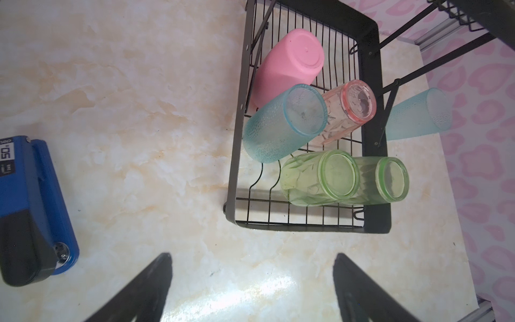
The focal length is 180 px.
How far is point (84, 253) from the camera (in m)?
0.225
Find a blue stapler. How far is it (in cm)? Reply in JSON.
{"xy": [38, 242], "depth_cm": 17.5}
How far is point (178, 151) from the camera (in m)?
0.280
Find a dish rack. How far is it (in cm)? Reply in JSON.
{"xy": [256, 207], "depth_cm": 30.5}
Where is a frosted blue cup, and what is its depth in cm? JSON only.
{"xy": [287, 123], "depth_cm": 19.2}
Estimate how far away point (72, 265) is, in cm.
21.7
